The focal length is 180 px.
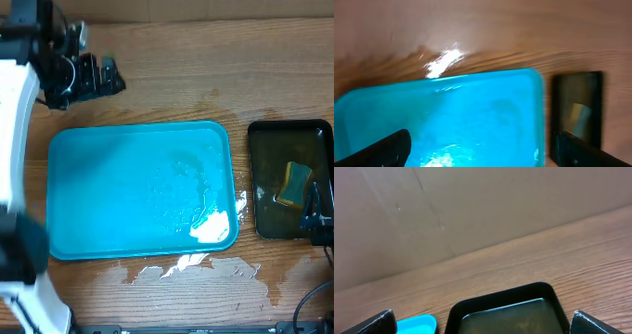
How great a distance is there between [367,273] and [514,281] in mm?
597

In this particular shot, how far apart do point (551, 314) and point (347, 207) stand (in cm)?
66.4

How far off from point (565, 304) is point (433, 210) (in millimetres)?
462

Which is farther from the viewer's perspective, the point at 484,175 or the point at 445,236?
the point at 445,236

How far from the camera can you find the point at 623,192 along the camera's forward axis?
55.6 centimetres

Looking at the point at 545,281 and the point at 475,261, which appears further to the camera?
the point at 475,261

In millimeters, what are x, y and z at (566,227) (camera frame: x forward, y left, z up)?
(574, -264, 73)

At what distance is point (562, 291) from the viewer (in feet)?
1.13

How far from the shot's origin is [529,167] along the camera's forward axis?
0.53 m

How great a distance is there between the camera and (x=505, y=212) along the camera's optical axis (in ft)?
1.92

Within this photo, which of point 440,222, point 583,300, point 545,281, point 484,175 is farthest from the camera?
point 440,222

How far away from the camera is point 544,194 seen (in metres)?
0.56

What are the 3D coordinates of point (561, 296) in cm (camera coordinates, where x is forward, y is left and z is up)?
(33.5, -14.4, -8.5)

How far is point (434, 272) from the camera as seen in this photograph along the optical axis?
23.84 inches

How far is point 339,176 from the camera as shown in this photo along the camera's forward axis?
535 millimetres

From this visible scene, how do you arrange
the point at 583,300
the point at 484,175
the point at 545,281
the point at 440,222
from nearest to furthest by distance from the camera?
the point at 583,300 → the point at 545,281 → the point at 484,175 → the point at 440,222

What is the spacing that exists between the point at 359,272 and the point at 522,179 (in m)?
0.69

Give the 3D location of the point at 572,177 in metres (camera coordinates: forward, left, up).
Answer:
(0.536, -0.263, 0.216)

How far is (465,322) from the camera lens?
346 millimetres

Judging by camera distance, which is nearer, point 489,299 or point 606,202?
point 489,299

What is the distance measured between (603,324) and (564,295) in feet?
0.93

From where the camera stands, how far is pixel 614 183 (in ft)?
1.79

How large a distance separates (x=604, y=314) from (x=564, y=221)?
38.8 cm
